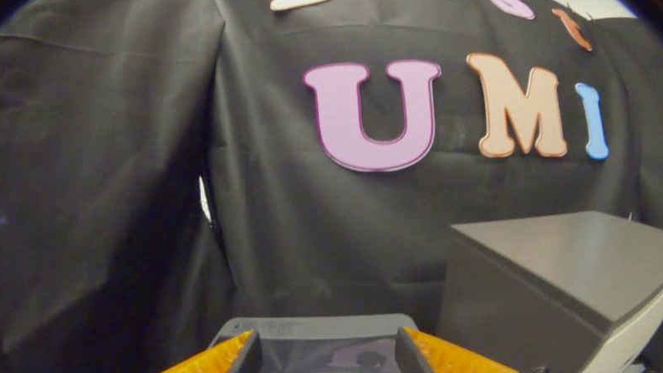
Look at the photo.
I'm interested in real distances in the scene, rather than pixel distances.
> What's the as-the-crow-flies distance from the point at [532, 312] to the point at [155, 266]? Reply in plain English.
Somewhere around 515 mm.
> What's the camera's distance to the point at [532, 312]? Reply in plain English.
About 177 mm from the camera.
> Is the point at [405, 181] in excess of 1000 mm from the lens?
No.
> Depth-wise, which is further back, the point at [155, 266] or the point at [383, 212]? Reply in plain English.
That would be the point at [383, 212].
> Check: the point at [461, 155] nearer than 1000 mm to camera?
Yes.
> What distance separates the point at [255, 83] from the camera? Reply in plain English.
Approximately 617 mm.
